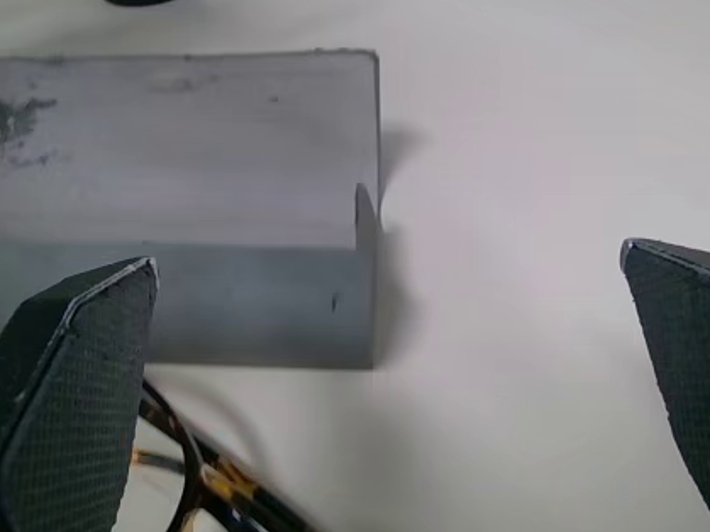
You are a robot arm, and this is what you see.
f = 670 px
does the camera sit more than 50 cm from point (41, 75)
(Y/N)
N.
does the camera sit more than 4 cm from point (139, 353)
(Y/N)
Y.
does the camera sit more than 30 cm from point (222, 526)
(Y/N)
N.
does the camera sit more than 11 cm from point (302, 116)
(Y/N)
Y.
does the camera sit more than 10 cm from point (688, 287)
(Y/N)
N.
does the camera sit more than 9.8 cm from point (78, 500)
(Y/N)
N.
